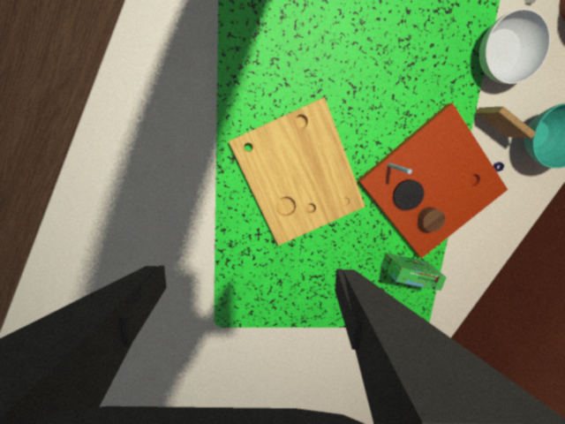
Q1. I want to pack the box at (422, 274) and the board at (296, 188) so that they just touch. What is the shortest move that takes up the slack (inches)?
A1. 3.5

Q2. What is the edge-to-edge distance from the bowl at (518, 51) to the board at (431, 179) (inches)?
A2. 2.0

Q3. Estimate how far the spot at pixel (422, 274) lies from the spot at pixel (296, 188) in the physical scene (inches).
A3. 8.6

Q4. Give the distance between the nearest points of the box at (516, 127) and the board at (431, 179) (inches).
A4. 0.9

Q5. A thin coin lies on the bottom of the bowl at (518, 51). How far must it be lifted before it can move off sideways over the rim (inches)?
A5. 1.2

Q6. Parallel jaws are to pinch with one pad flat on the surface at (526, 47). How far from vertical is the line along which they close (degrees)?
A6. 46

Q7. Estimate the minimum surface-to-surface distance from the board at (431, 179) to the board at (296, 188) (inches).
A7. 0.2

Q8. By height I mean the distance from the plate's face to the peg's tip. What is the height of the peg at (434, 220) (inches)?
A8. 0.7

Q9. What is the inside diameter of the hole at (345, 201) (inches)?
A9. 0.5

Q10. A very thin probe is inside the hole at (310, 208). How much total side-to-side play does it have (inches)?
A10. 0.6

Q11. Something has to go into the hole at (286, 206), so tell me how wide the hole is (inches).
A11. 1.1

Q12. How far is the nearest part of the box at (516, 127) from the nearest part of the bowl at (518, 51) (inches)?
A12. 1.2

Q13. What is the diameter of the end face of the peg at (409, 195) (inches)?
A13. 1.7

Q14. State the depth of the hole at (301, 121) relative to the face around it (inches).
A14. 0.4

